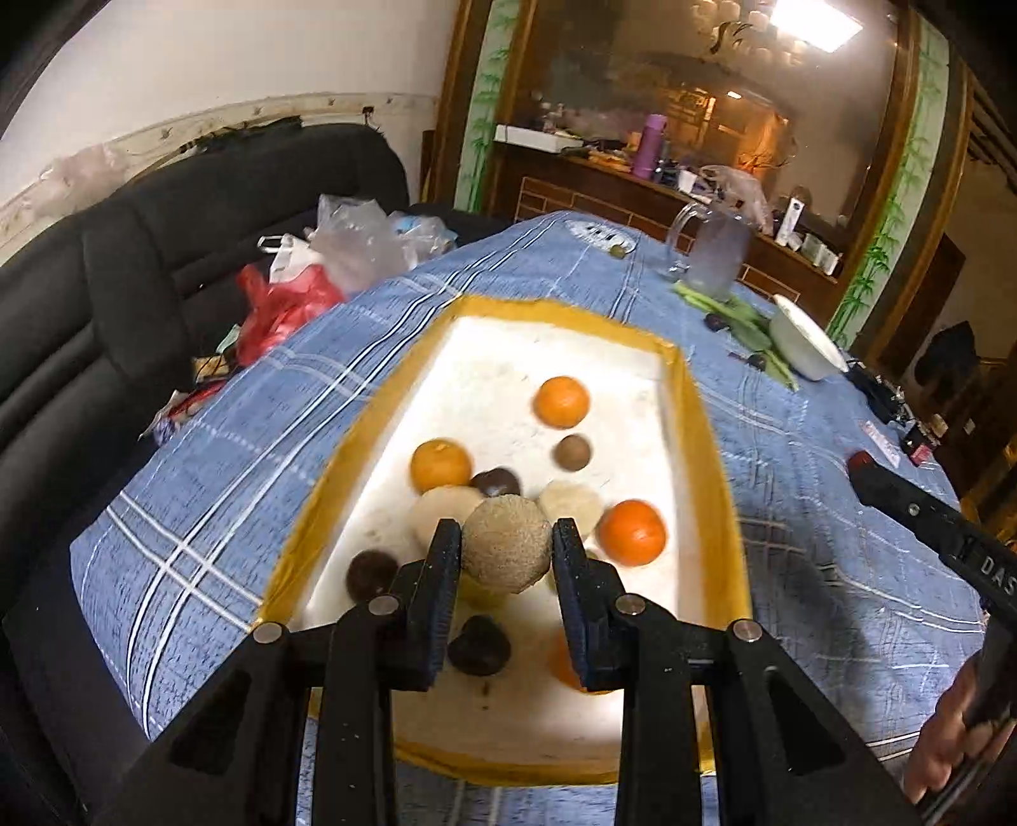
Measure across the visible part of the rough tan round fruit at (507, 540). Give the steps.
Real size ≈ 3.2 cm
Opposite edges: (507, 494), (507, 595)
Size in pixels = 595 - 494 = 101 px
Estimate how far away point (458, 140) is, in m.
1.20
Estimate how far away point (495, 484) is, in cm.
19.3
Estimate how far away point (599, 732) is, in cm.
12.8
